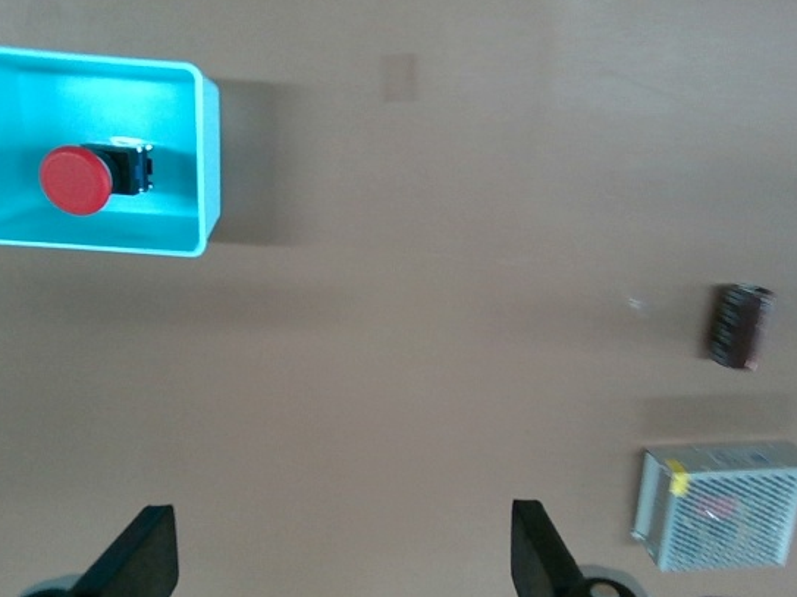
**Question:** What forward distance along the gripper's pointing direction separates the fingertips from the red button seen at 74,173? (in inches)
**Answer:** 6.2 inches

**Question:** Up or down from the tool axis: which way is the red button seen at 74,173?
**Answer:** up

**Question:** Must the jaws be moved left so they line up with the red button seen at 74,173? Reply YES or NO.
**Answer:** YES

